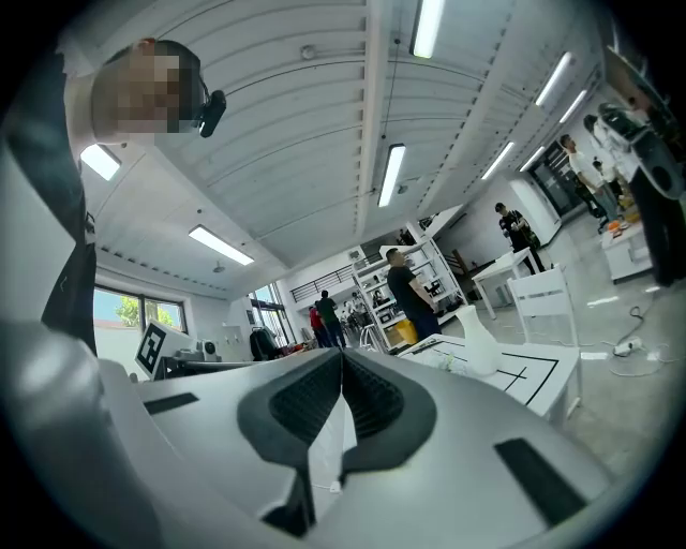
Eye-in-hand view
**Question:** Distance between point (x=455, y=231) and the vase at pixel (x=479, y=340) please
Answer in m. No need to be exact.
**Answer:** 6.2 meters

**Question:** Depth of point (x=474, y=336) from the viewer (m)? No need to be exact.
**Answer:** 0.4 meters

**Question:** the depth at the vase at pixel (x=479, y=340) (m)? No need to be exact.
**Answer:** 0.3 meters

